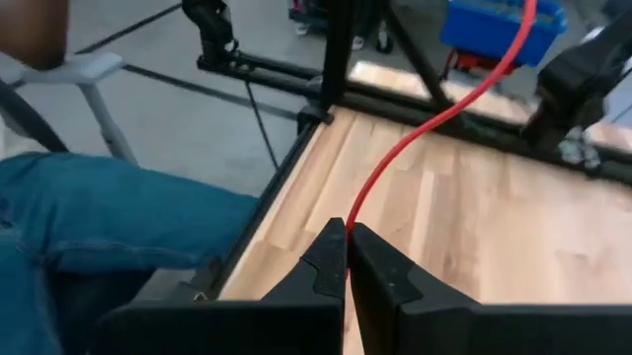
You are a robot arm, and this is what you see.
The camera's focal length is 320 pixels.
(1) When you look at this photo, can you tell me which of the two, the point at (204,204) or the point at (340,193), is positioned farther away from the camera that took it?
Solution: point at (204,204)
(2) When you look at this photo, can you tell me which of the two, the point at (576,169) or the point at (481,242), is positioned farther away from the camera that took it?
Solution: point at (576,169)
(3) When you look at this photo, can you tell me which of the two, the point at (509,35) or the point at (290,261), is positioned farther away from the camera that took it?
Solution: point at (509,35)
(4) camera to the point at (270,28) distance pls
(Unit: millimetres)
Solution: 2433
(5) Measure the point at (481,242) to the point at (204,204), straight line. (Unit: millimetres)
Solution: 420
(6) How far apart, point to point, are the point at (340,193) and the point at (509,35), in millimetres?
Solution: 1647
